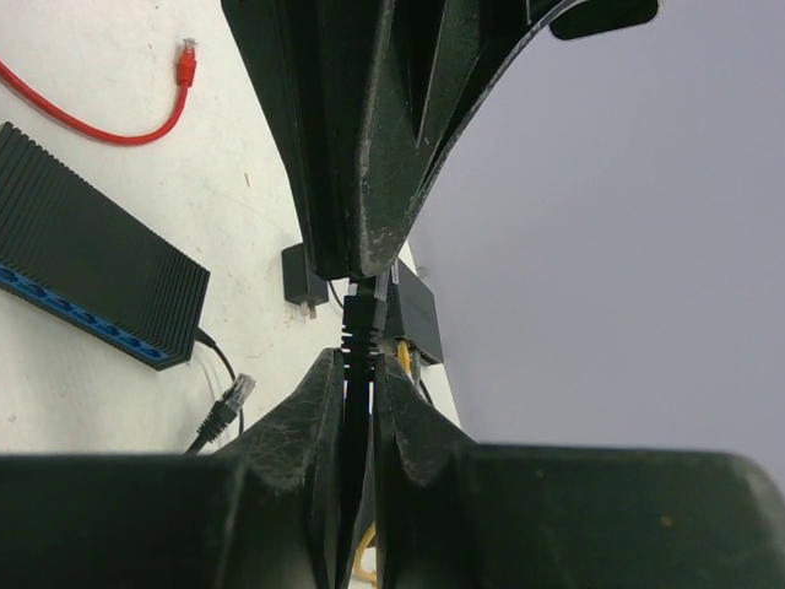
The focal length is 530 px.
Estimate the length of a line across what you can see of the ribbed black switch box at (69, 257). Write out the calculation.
Physical size ≈ 6.8 cm
Edge pixels: (43, 310), (102, 195)
Size in pixels = √((102 - 43)² + (310 - 195)²) = 129 px
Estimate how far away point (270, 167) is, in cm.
50.1
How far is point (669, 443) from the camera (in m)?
0.68
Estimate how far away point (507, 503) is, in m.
0.03
